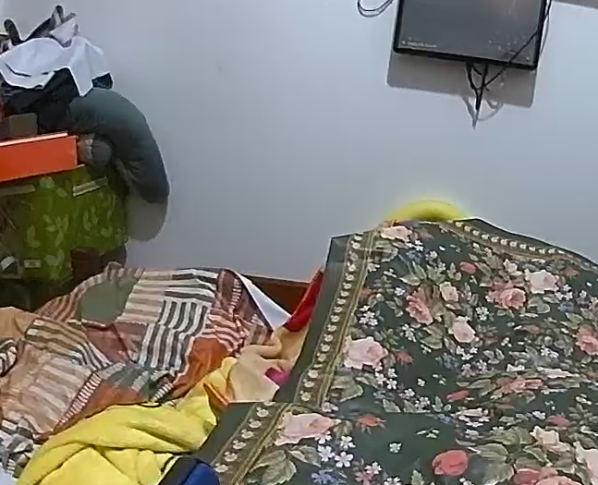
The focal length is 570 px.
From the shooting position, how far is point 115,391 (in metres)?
0.822

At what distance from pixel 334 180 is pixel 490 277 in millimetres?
887

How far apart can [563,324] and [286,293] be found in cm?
55.8

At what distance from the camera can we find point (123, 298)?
45.80 inches

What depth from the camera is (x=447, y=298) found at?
81.3 cm

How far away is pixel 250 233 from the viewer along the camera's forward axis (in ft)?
5.970

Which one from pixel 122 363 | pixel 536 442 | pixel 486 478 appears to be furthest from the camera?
pixel 122 363

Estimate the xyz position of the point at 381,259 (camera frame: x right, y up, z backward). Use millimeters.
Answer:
(122, -24, -837)

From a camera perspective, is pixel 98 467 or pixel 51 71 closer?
pixel 98 467

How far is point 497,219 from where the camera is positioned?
1599 millimetres

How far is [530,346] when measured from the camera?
0.714m

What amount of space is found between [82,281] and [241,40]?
84.4 cm

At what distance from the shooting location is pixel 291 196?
175.2 centimetres

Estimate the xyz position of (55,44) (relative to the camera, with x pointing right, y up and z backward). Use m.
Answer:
(-0.761, 0.589, -1.532)

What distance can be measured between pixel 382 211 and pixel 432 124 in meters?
0.299

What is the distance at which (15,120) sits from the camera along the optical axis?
1433 millimetres

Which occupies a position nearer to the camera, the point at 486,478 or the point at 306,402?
the point at 486,478

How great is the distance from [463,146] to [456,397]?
106.8cm

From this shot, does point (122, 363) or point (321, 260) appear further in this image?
point (321, 260)

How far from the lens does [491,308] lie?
0.823 metres

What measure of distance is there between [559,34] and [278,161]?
0.902 meters

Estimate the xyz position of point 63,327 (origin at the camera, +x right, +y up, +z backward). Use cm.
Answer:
(-43.3, -13.7, -95.8)

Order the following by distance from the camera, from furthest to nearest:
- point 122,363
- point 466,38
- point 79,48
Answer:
point 79,48 > point 466,38 > point 122,363
